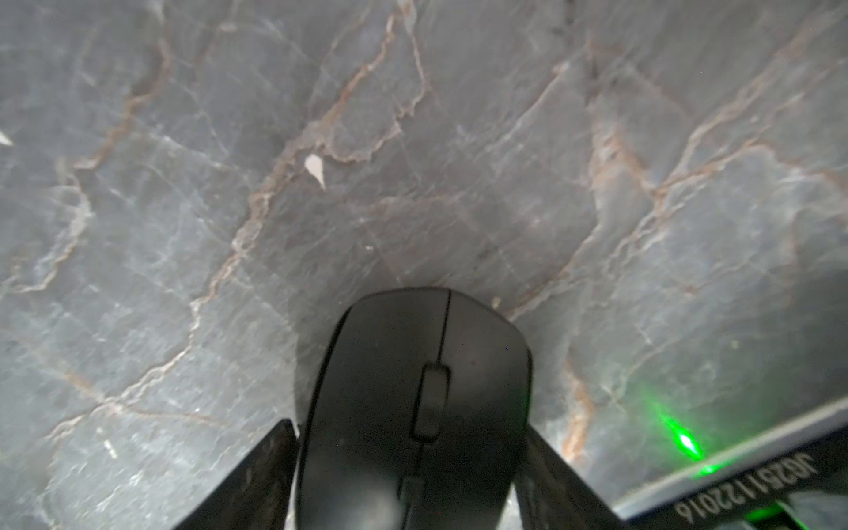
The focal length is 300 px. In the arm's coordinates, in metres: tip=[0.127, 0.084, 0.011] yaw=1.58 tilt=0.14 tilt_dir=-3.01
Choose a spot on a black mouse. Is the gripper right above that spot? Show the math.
Black mouse: at (413, 390)
Spot straight below the gripper: (410, 434)
Error right in the image ≈ 0.001 m
Error up in the image ≈ 0.028 m
Image right, in the arm's axes = (cos(yaw), sin(yaw)) = (cos(1.58), sin(1.58)) = (-0.009, 1.000)
Image up, in the arm's axes = (-sin(yaw), cos(yaw)) = (-1.000, -0.009)
Move = error right × image right + error up × image up = 0.001 × (-0.009, 1.000) + 0.028 × (-1.000, -0.009) = (-0.028, 0.001) m
Goal = tip + move = (0.127, 0.084) + (-0.028, 0.001) = (0.099, 0.085) m
Distance to move = √((-0.028)² + 0.001²) = 0.028 m
Lined up (within 0.02 m)? 0.028 ≥ 0.02, so no
